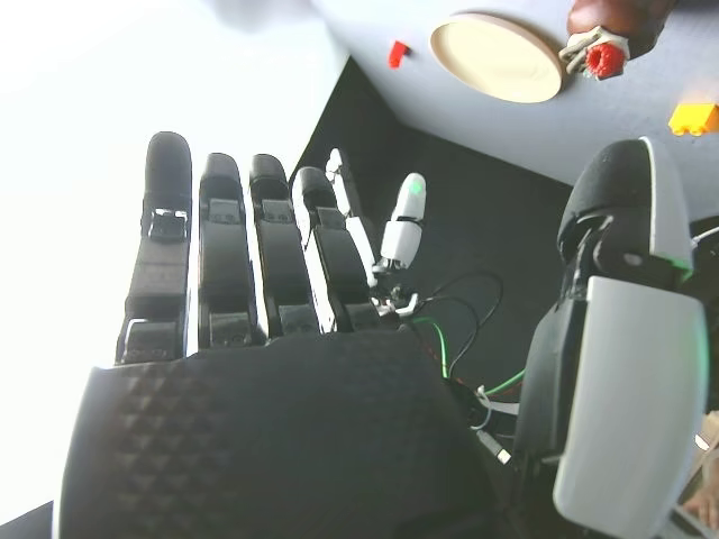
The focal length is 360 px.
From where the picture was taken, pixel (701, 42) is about 0.24 meters away.
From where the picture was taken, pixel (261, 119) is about 0.53 meters away.
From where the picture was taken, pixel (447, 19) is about 0.35 meters away.
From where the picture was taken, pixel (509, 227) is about 0.67 meters away.
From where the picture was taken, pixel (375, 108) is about 0.71 meters away.
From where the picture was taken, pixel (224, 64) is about 0.45 meters away.
